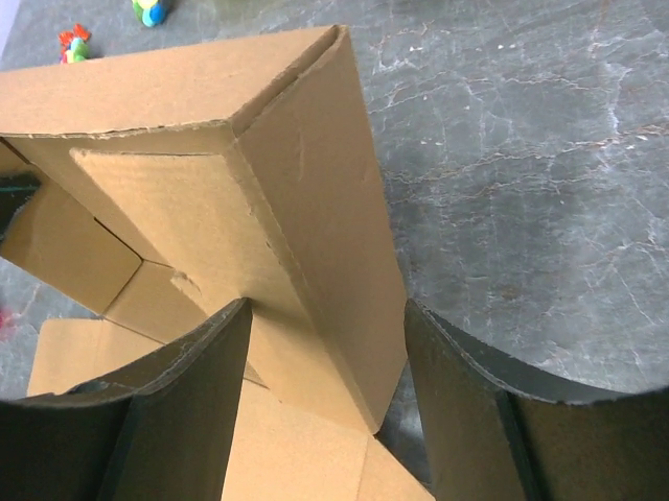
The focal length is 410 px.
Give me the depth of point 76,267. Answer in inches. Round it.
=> 12 inches
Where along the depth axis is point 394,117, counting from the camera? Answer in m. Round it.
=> 0.28 meters
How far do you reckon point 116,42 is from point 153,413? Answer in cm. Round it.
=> 53 centimeters
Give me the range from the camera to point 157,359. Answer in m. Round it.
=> 0.09 meters
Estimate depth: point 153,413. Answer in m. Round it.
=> 0.07 meters
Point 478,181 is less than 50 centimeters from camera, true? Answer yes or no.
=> yes
